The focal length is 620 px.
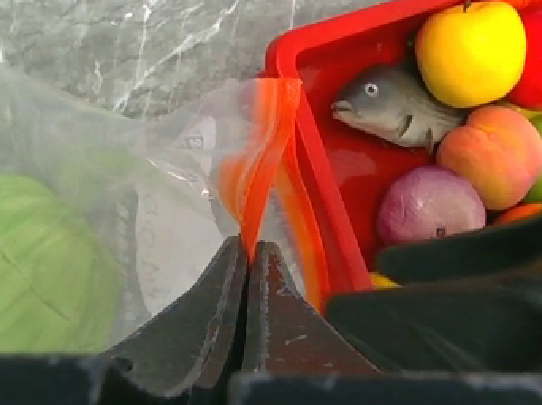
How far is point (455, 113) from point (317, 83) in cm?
11.8

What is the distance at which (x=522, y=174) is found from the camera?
457 millimetres

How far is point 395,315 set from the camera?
9.15 inches

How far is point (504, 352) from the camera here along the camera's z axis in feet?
0.691

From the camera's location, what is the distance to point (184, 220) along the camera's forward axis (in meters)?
0.392

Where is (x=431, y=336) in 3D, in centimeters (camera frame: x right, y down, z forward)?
(5.8, 4.8, 22.4)

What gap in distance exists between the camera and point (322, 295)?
1.340ft

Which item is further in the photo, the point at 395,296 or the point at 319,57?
the point at 319,57

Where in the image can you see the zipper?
[259,136]

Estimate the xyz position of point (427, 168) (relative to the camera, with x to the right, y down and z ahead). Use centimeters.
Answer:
(11.3, -2.5, 44.6)

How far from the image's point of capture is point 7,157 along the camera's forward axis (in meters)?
0.337

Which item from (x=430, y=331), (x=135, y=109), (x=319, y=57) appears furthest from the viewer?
(x=319, y=57)

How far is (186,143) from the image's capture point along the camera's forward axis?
0.393 metres

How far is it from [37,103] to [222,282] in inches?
10.76

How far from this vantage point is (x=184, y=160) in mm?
392

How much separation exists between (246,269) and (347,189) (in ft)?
1.114

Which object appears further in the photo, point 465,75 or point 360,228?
point 360,228

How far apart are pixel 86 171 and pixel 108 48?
0.076m
